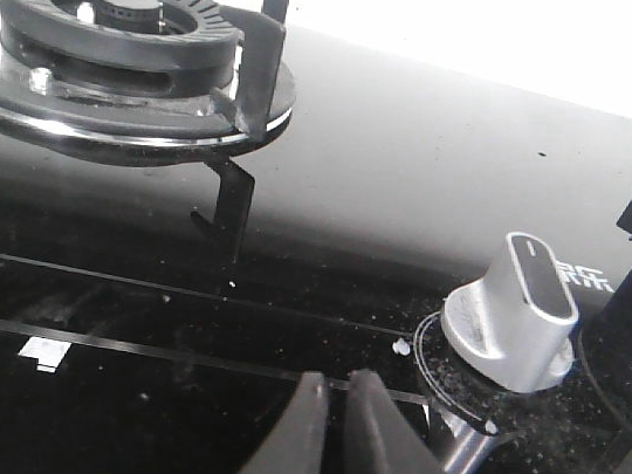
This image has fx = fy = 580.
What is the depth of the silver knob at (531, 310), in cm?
17.4
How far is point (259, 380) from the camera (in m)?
0.16
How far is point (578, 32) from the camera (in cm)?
56.0
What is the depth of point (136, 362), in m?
0.16
